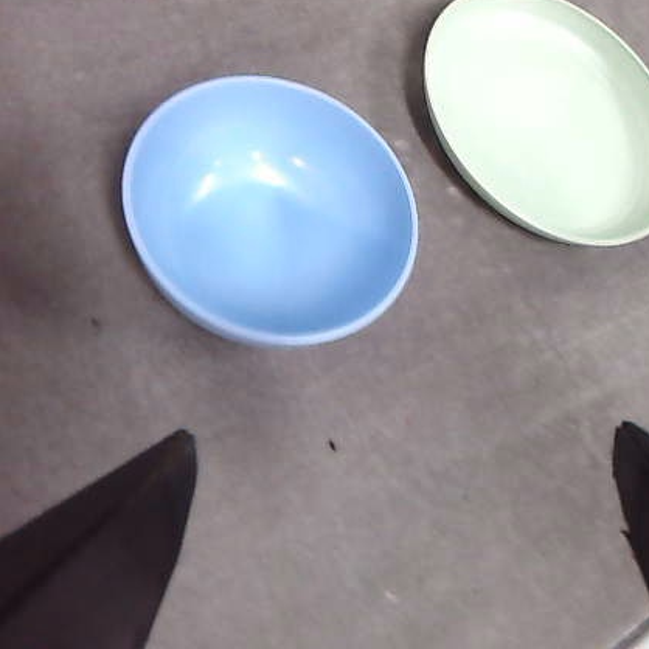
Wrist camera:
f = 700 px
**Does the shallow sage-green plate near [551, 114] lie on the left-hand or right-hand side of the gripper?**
right

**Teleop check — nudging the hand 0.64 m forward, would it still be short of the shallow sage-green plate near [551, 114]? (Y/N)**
N

